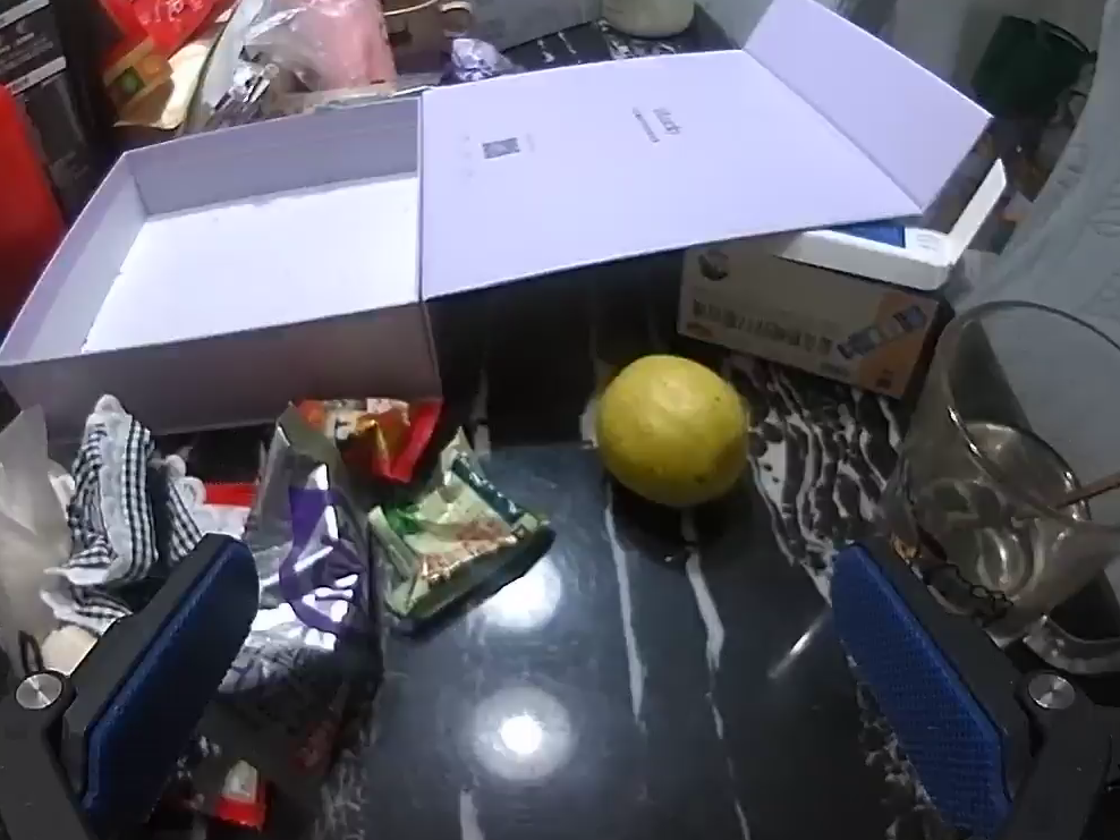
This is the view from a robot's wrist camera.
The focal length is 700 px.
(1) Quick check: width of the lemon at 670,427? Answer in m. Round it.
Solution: 0.06 metres or so.
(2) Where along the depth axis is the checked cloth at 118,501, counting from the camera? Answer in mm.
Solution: About 199 millimetres from the camera.
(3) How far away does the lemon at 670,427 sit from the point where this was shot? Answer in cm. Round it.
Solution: It's 24 centimetres away.
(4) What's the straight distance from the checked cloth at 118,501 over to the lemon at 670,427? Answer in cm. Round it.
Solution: 19 centimetres or so.
